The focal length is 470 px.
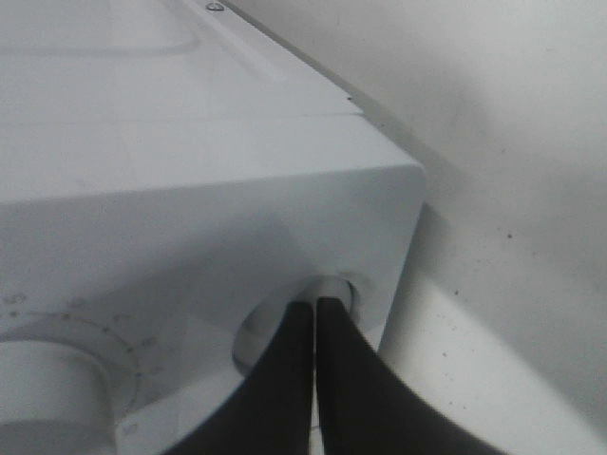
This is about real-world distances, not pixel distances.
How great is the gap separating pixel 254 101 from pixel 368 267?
2.08 inches

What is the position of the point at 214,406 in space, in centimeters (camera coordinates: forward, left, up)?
(7.3, 1.3, -2.7)

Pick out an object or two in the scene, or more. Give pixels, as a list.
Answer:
- round button [258,334]

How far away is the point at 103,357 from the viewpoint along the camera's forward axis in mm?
90

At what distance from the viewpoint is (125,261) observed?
0.09 metres

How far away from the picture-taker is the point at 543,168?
0.10 m

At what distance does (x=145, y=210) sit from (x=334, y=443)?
0.160 ft

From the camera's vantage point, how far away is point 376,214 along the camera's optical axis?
11.2 cm

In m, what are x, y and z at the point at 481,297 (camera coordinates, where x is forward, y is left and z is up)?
(0.126, -0.046, -0.018)

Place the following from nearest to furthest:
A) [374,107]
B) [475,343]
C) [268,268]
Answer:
[268,268] < [475,343] < [374,107]

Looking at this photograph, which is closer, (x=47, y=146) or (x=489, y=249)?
(x=47, y=146)

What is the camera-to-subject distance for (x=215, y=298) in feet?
0.33

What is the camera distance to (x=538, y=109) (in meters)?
0.10

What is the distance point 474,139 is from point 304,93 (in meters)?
0.05

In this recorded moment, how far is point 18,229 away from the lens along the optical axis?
7.7 cm

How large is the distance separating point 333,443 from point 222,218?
1.70 inches

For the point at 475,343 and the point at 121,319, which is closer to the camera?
the point at 121,319

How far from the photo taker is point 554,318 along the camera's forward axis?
106 mm
